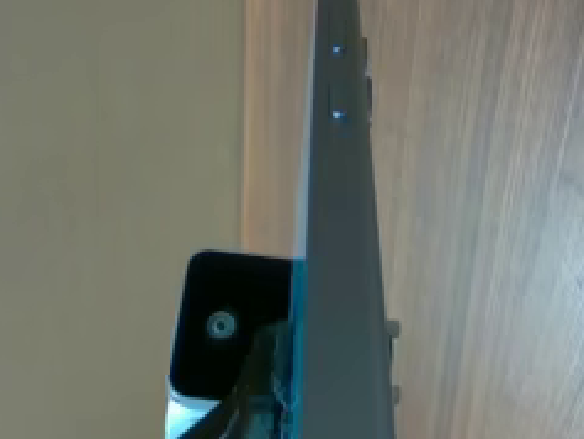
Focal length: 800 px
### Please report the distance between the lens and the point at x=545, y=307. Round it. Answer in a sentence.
The z-distance from the camera to the point at x=545, y=307 is 47 cm.

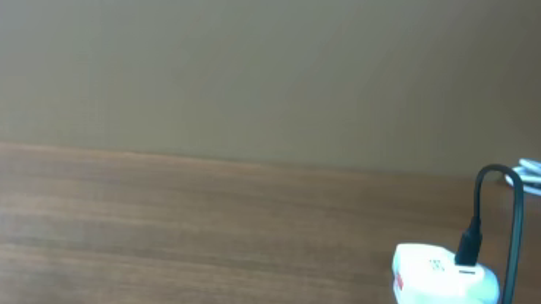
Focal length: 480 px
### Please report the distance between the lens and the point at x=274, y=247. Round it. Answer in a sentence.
The z-distance from the camera to the point at x=274, y=247 is 46 cm.

